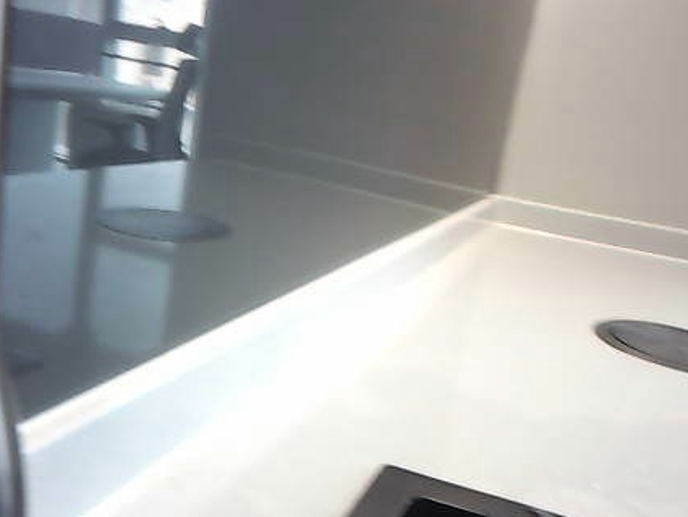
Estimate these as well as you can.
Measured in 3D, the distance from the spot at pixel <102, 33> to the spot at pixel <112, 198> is 76 millimeters.
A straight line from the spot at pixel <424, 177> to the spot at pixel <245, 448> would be 478 millimeters long.
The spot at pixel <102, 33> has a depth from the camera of 342 millimeters.
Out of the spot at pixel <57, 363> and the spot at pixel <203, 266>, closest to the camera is the spot at pixel <57, 363>.
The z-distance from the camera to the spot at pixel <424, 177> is 833 millimeters.
